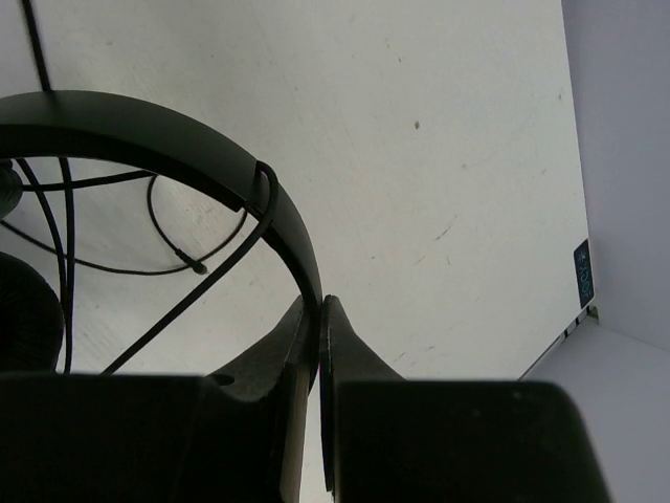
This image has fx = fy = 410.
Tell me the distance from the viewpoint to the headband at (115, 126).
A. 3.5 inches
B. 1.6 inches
A. 3.5 inches
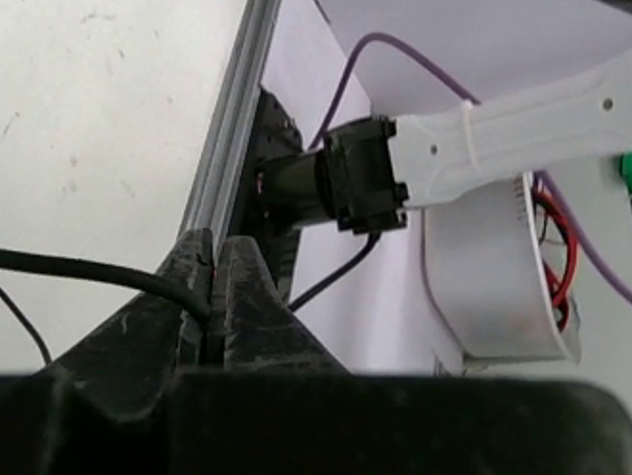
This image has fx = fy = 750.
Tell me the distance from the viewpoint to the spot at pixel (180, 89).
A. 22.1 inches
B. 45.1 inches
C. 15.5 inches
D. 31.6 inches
A. 22.1 inches
